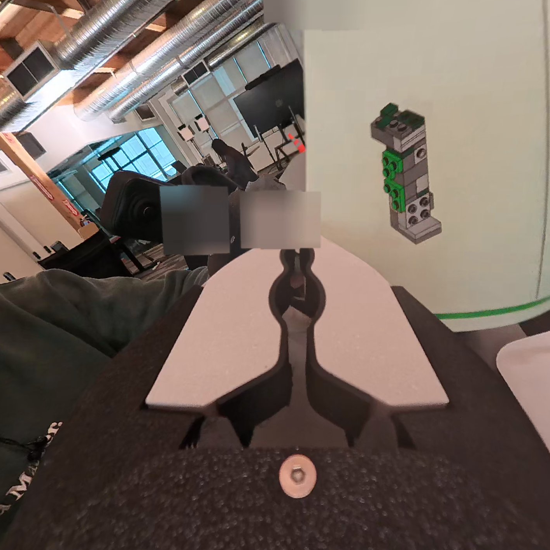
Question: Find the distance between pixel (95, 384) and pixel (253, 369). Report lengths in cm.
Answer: Approx. 3.4 centimeters

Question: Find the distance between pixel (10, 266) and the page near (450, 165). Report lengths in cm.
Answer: Approx. 658.8 centimeters

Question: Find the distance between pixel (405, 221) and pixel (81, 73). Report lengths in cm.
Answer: Approx. 502.0 centimeters

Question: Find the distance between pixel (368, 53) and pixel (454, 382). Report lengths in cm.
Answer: Approx. 10.4 centimeters

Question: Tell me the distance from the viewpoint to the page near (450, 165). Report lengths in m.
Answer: Approx. 0.108 meters

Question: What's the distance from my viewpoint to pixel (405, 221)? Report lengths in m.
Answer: Approx. 0.120 meters

